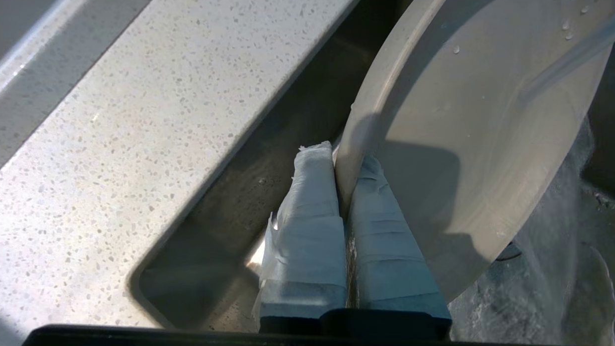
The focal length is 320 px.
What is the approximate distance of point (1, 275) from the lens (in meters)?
0.249

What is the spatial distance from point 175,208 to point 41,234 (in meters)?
0.111

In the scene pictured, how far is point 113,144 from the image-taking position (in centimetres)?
26.6

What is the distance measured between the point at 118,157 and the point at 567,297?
0.536 metres

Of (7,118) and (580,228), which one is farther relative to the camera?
(580,228)

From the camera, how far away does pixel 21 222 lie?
257mm

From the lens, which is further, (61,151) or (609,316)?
(609,316)

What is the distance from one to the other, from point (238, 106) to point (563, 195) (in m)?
0.442

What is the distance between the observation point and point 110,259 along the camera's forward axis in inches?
9.72

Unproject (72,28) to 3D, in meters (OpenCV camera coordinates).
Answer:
(-0.194, -0.120, 0.263)

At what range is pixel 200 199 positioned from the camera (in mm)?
263

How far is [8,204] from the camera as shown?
0.854 ft

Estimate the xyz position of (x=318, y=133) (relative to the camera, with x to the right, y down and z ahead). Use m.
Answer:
(0.014, -0.050, 0.403)

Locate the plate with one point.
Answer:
(484, 118)

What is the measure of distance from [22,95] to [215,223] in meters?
0.187

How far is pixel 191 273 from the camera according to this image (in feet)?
1.077

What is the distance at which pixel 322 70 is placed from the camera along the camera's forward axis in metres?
0.313
